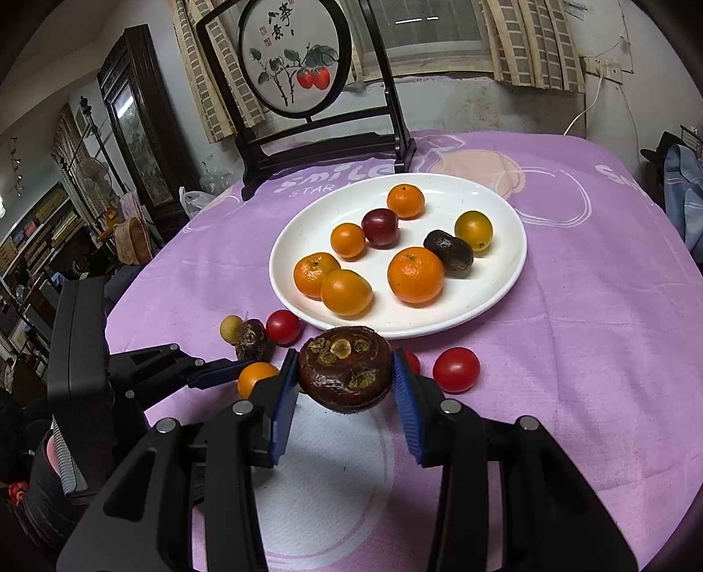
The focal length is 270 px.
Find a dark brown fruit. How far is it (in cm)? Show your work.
Pixel: (345, 368)
Edge pixels: (298, 369), (391, 369)
Size in the image = 391 - 298 = 93 px
True size: about 3.9 cm
Depth = focal length * true size / size in the image = 270 * 3.9 / 93 = 11.3 cm
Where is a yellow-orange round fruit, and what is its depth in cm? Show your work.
Pixel: (347, 295)
Edge pixels: (325, 277), (365, 309)
Size in the image = sqrt((365 - 325)^2 + (309 - 277)^2) = 51 px
True size: about 4.0 cm
Depth = focal length * true size / size in the image = 270 * 4.0 / 51 = 21.2 cm
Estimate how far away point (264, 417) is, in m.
0.075
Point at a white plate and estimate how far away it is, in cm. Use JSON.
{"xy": [494, 273], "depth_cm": 21.4}
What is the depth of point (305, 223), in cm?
32.3
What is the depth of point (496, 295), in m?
0.167
